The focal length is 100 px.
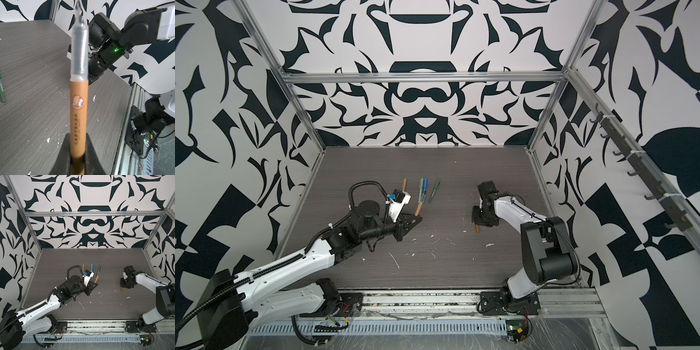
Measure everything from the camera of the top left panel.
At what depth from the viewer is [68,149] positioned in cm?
7.3

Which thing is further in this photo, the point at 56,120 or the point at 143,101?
the point at 143,101

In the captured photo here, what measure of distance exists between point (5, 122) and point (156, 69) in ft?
2.372

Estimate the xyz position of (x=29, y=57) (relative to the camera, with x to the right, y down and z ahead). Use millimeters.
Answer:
(-246, -120, 383)

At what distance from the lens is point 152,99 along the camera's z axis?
38.5 centimetres

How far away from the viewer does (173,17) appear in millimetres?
197

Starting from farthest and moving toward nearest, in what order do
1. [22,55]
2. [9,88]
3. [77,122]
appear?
[22,55], [9,88], [77,122]

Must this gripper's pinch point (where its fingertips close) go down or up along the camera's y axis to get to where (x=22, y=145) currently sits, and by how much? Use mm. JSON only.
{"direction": "down", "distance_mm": 84}

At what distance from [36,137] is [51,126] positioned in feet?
0.156

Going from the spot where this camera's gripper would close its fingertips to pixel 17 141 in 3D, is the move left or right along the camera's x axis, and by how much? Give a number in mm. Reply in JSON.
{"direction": "left", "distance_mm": 159}

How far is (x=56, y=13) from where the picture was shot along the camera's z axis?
676mm

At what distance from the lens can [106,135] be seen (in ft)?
1.176

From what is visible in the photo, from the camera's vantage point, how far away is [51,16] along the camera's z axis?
2.216 ft

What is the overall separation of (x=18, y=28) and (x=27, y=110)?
1.415ft

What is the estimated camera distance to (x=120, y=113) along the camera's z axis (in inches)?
17.94

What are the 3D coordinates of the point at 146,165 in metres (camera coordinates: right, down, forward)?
(0.196, 0.246, 0.366)

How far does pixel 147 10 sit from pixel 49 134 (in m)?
0.370

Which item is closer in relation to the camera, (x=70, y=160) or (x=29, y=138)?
(x=70, y=160)

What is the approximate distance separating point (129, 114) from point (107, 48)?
1.065ft

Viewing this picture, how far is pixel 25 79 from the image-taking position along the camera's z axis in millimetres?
318

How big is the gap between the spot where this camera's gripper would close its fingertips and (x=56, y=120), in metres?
0.225

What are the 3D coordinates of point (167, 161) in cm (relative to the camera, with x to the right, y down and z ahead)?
(30.1, 26.3, 42.3)

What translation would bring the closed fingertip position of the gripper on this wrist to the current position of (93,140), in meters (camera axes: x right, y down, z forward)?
(0.030, 0.111, 0.230)

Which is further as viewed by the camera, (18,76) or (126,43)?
(18,76)

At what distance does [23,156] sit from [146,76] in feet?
2.261

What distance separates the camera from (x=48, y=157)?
0.240m

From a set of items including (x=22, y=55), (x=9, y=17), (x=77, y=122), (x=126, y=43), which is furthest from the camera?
(x=9, y=17)
